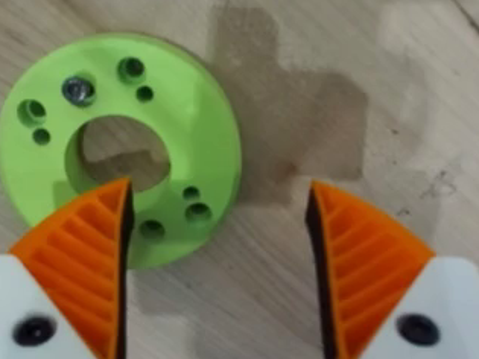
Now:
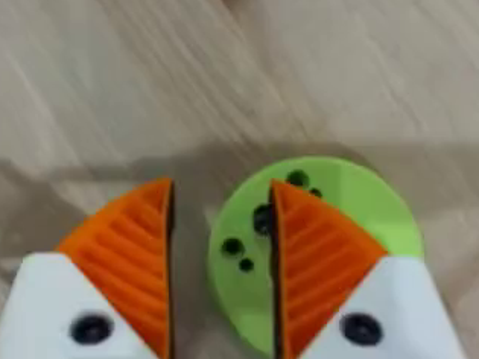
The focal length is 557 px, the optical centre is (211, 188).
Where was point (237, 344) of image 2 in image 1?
hidden
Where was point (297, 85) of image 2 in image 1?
out of view
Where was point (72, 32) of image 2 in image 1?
out of view
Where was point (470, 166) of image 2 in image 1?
[283, 1]
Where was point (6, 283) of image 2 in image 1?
out of view
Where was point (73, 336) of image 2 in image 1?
on the gripper
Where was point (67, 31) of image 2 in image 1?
out of view
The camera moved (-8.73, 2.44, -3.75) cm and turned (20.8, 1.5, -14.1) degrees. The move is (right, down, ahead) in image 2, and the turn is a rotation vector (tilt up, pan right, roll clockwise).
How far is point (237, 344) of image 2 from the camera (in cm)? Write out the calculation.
Same point in image 1: hidden, so can't triangulate
Depth by eye ≈ 25.1 cm
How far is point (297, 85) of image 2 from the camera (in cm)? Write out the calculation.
Same point in image 1: out of view, so can't triangulate
Depth by eye ≈ 24.7 cm
